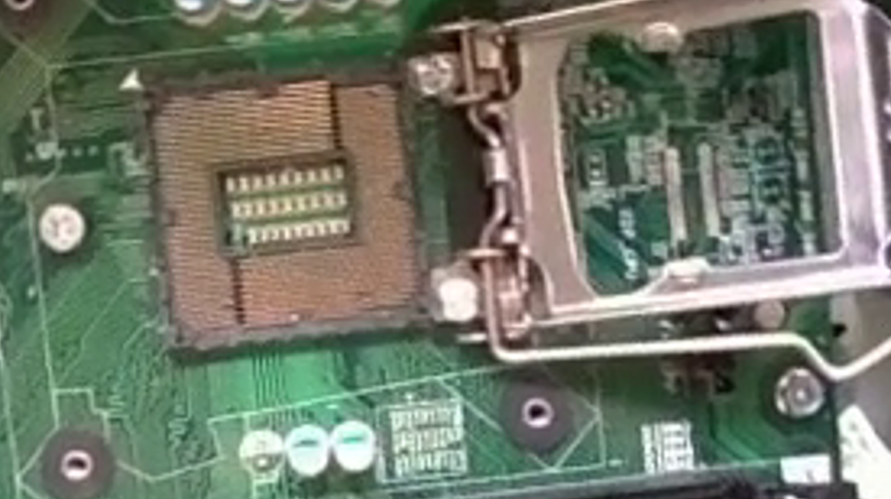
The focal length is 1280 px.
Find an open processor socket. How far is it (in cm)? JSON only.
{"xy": [286, 212], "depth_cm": 20.6}
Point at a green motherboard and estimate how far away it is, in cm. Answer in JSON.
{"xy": [105, 364], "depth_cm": 20.7}
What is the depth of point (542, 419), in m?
0.210
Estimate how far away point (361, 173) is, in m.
0.205
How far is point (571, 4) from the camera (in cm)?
20.5
